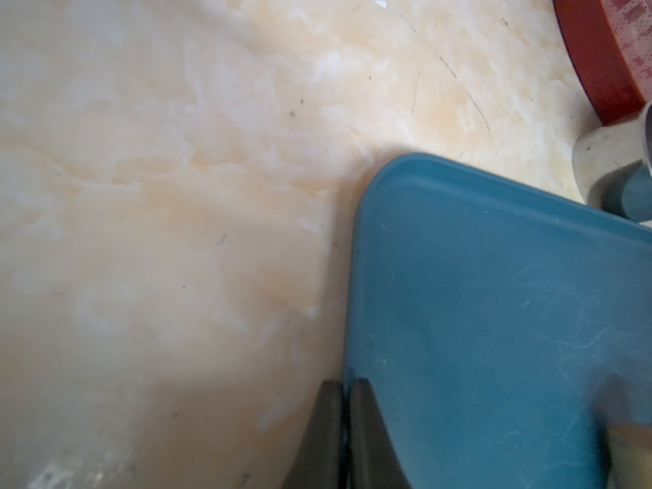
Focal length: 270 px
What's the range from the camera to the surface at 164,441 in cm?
8.2 centimetres

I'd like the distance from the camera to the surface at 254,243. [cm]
9.9 centimetres

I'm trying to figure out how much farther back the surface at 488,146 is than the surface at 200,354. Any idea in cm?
6.0 centimetres

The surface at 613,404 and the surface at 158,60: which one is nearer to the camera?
the surface at 158,60

